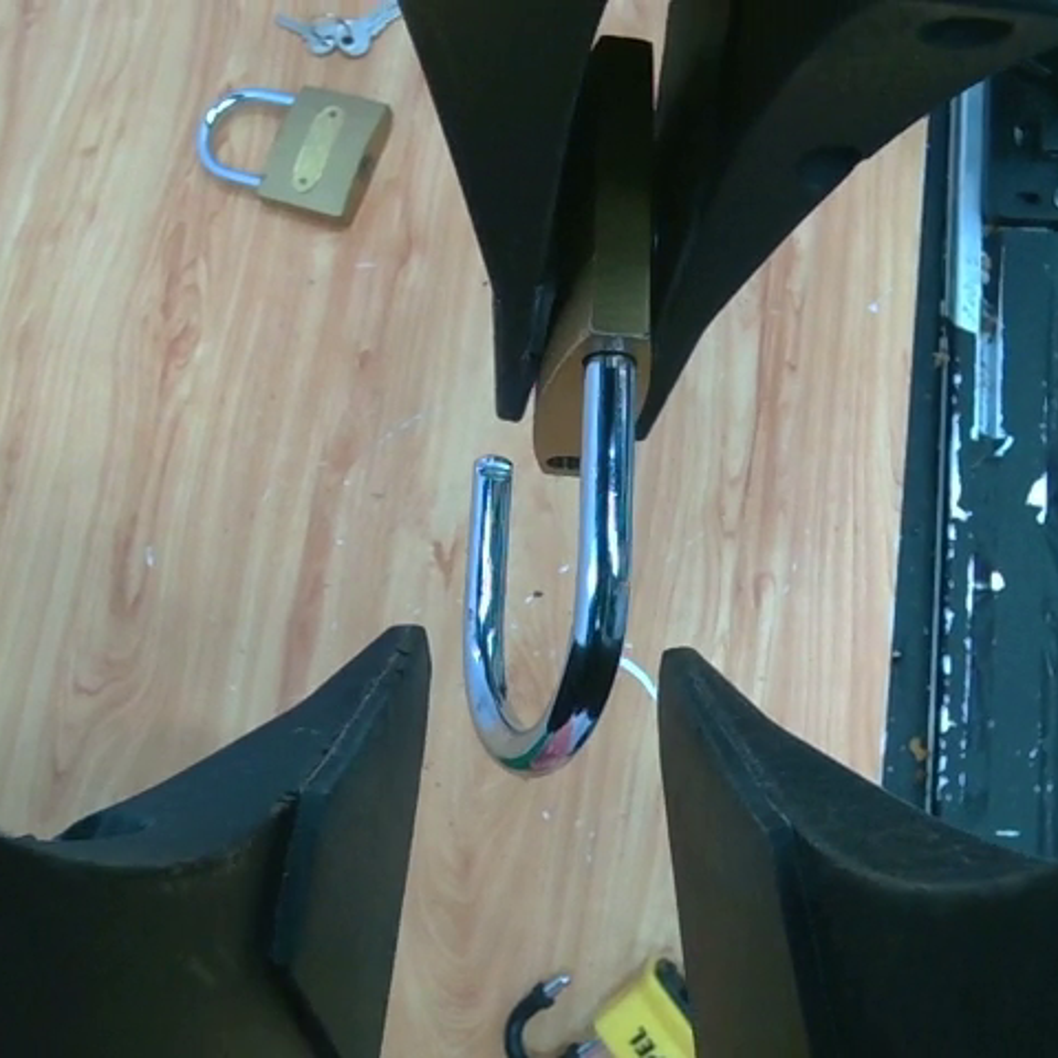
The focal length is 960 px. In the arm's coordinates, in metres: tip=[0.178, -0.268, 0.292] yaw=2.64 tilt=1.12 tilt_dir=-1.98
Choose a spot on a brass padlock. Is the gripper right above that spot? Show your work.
Brass padlock: pixel (336, 126)
Going straight down, the gripper lands at: (653, 735)
Error right in the image ≈ -0.158 m
Error up in the image ≈ 0.301 m
Image right, in the arm's axes = (cos(yaw), sin(yaw)) = (cos(2.64), sin(2.64)) = (-0.877, 0.481)
Image up, in the arm's axes = (-sin(yaw), cos(yaw)) = (-0.481, -0.877)
Move = error right × image right + error up × image up = -0.158 × (-0.877, 0.481) + 0.301 × (-0.481, -0.877) = (-0.006, -0.340) m
Target = tip + move = (0.178, -0.268) + (-0.006, -0.340) = (0.172, -0.608) m
Length of the move = √((-0.006)² + (-0.340)²) = 0.340 m
Lined up (within 0.02 m)? 0.340 ≥ 0.02, so no
